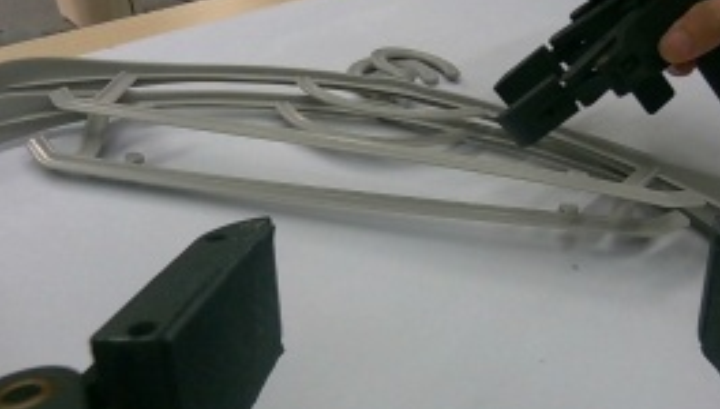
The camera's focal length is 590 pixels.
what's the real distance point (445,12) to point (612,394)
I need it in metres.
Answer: about 0.385 m
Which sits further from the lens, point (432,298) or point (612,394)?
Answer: point (432,298)
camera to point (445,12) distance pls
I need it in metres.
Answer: about 0.516 m
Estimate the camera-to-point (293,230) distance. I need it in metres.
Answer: about 0.296 m
